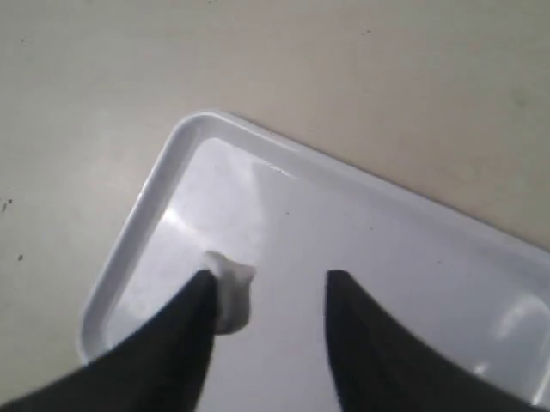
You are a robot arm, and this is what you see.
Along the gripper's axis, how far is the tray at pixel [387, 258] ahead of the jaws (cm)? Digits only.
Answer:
9.5
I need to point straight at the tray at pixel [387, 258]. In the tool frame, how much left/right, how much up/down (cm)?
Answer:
right by 6.1; down by 4.1
